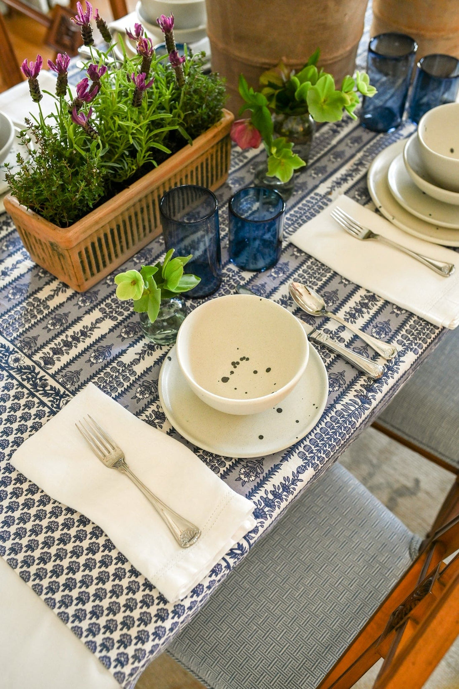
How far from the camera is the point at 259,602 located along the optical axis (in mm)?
871

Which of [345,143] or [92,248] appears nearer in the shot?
[92,248]

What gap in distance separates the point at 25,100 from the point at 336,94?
0.64 m

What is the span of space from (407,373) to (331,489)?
0.95 feet

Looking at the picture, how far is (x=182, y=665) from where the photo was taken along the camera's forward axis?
856 mm

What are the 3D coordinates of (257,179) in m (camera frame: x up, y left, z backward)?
(0.31, -0.05, -1.05)

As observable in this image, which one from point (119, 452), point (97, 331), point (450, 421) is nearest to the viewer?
point (119, 452)

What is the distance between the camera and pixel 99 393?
0.76m

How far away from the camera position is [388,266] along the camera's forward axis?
93cm

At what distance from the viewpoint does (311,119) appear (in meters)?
1.03

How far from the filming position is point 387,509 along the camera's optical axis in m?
1.00

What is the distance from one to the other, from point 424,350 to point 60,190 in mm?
578

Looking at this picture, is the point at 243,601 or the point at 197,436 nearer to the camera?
the point at 197,436

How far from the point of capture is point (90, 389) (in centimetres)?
76

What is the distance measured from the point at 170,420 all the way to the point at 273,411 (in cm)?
14

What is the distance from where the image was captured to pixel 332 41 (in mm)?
1061

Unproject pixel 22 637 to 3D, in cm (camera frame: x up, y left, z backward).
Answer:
(-31, 22, -59)

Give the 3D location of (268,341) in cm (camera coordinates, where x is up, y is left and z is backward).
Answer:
(0, -5, -79)

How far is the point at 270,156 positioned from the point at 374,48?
44 cm

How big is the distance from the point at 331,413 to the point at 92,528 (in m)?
0.34

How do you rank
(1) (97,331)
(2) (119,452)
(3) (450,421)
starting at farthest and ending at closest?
(3) (450,421) → (1) (97,331) → (2) (119,452)

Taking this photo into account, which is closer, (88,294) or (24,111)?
(88,294)

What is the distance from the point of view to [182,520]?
655mm
